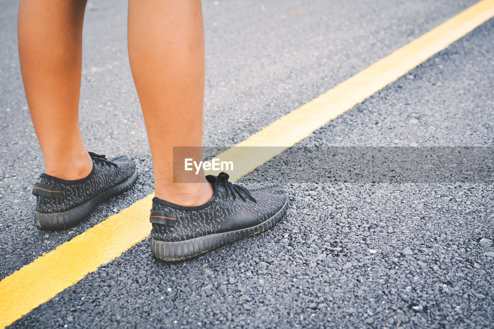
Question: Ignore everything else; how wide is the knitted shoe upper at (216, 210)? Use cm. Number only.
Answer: 9.4

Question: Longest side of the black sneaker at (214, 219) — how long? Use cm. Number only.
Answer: 24.8

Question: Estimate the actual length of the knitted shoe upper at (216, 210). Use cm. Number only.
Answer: 23.8

